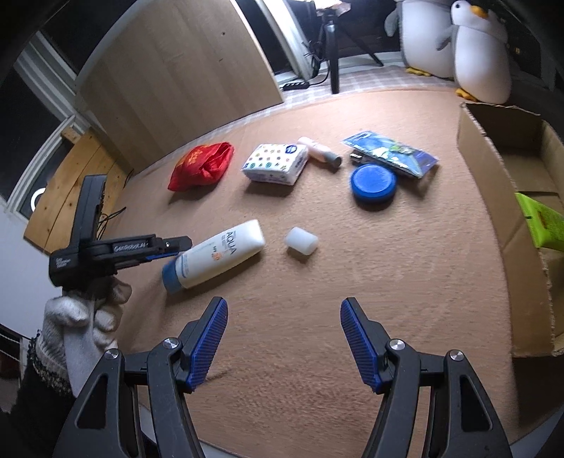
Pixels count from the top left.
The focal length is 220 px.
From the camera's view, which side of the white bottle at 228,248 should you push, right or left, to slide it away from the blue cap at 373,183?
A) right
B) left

A

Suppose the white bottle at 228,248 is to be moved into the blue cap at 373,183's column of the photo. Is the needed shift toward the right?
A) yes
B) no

A

